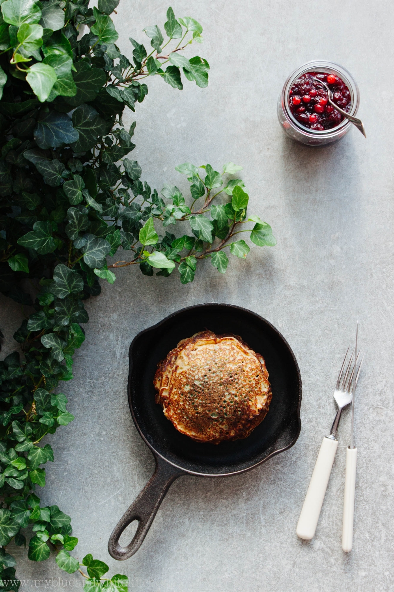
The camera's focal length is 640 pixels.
the black skillet pan @ 179,444 camera distance: 63.3 cm
the golden brown pancake @ 213,388 depth (from camera): 59.2 cm
depth of the jar of berry jam @ 314,104: 59.9 cm
the silver fork @ 326,453 camera range: 62.3 cm
the spot at pixel 177,101 distance from lens: 63.8 cm
measured depth of the spot at pixel 207,98: 63.9 cm
the spot at pixel 186,390 depth: 59.4 cm
the spot at pixel 229,38 camera distance: 63.7 cm
